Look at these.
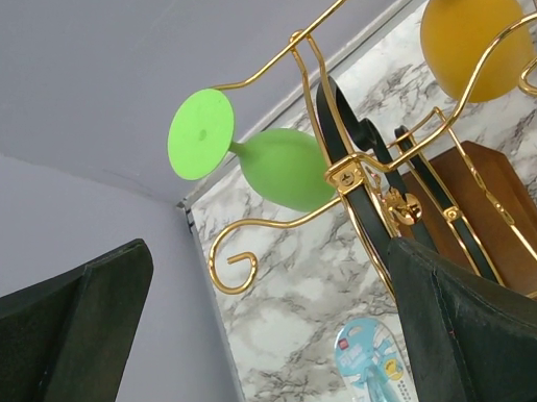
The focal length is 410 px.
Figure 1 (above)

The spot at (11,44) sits 0.477 m from the camera.
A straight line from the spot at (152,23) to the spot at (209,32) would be 0.073 m long.
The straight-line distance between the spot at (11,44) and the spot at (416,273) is 0.532 m.
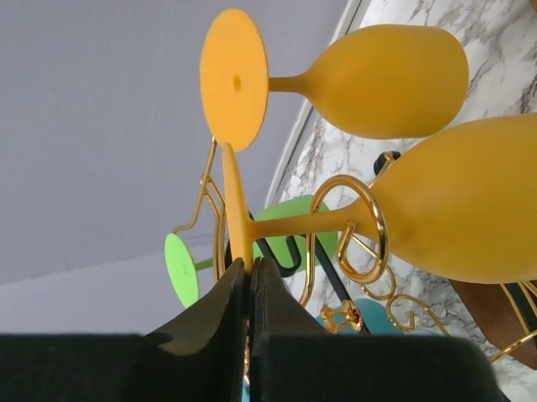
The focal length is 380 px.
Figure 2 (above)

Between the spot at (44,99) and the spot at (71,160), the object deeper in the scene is the spot at (71,160).
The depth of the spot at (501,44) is 0.354 m.
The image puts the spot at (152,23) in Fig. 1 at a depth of 0.513 m.
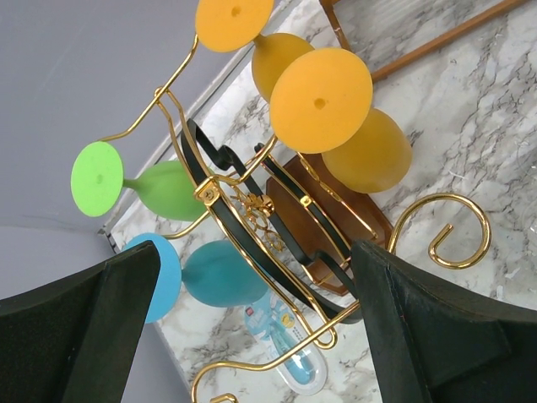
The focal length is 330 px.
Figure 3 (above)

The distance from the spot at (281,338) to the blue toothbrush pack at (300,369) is 0.051 m.
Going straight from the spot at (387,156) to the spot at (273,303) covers 0.307 m.
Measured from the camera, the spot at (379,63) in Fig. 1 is 0.574 m away.
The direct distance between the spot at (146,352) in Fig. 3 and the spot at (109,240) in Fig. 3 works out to 0.265 m.
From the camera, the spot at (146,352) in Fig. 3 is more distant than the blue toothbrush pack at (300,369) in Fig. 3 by 0.135 m.
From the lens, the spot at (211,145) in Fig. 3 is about 0.306 m away.
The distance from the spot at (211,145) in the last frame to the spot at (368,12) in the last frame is 0.389 m.
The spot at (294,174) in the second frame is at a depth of 0.668 m.
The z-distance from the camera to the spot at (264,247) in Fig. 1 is 0.616 m.
